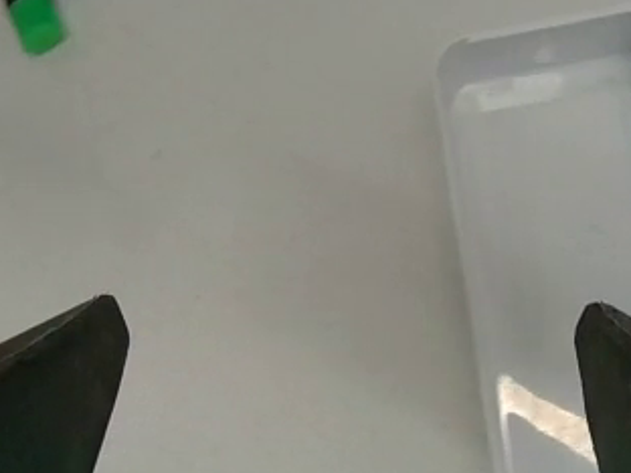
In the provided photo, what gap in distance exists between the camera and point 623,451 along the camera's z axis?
121 mm

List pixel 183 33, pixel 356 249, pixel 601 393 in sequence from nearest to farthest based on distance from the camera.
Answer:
pixel 601 393, pixel 356 249, pixel 183 33

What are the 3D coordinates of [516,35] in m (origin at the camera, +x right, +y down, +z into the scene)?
(0.094, -0.094, 0.364)

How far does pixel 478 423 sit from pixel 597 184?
126mm

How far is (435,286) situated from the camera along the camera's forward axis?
1.241 ft

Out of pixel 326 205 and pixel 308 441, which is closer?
pixel 308 441

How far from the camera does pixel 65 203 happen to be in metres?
0.456

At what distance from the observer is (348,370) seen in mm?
377

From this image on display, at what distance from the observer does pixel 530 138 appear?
38.6 cm

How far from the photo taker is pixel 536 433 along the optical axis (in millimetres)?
342

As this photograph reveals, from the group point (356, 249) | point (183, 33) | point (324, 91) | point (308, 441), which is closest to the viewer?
point (308, 441)

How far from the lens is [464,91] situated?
403 mm

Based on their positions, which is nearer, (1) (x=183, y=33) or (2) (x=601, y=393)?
(2) (x=601, y=393)

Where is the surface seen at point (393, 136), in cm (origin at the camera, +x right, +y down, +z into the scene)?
(4.1, -5.2, 41.1)

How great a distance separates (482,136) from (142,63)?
0.681 ft

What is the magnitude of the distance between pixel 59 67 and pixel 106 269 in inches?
5.46

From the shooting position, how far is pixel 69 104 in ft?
1.570

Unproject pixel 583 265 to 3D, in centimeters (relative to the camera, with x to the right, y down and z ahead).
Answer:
(12.5, 1.4, 35.9)

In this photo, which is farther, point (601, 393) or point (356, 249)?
point (356, 249)

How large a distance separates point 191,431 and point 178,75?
20.1 centimetres

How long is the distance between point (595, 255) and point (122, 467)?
249mm

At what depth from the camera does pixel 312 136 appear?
42.5 centimetres

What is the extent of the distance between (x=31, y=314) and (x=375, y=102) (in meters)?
0.216
